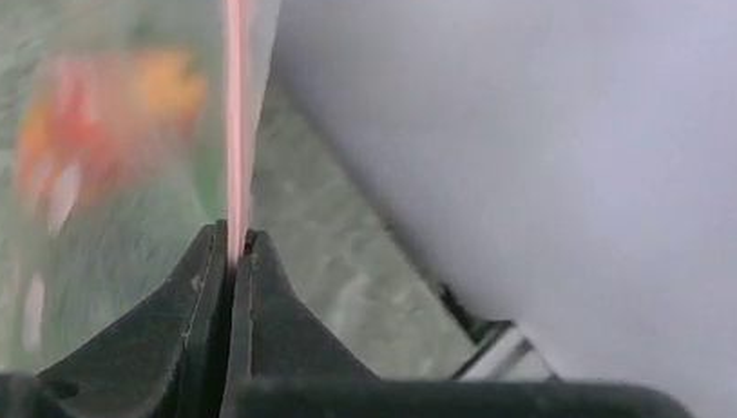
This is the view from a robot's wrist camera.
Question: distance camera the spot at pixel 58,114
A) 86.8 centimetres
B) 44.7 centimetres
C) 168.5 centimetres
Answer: B) 44.7 centimetres

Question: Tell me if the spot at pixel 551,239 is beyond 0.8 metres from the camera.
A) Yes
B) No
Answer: B) No

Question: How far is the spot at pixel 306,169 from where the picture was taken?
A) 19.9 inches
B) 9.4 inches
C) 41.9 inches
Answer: A) 19.9 inches

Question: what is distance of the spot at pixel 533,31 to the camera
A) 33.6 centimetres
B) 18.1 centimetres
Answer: A) 33.6 centimetres

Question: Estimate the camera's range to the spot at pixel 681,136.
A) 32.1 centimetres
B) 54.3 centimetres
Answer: A) 32.1 centimetres

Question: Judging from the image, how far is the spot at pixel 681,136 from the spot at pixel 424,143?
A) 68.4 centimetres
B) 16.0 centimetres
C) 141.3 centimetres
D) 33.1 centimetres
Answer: B) 16.0 centimetres

